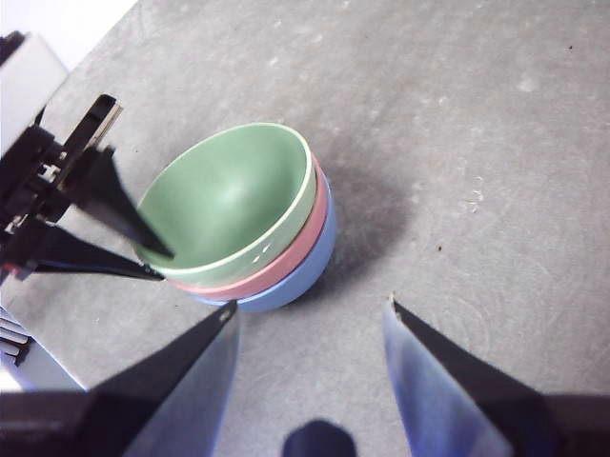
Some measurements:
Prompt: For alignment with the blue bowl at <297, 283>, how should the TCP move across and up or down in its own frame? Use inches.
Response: Aligning the claw with the blue bowl at <297, 283> in the gripper's own frame takes 0.4 inches left and 3.2 inches down.

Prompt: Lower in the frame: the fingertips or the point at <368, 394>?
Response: The point at <368, 394> is lower in the frame.

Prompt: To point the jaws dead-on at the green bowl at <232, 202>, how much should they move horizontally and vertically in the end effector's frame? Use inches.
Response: Aligning the claw with the green bowl at <232, 202> in the gripper's frame takes 2.9 inches left and 2.0 inches down.

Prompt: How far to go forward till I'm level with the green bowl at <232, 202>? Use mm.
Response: 267 millimetres more.

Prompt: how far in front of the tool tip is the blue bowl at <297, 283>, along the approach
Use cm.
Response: Looks like 16.4 centimetres.

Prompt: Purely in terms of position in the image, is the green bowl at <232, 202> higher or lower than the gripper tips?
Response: In the image, the green bowl at <232, 202> appears higher than the gripper tips.

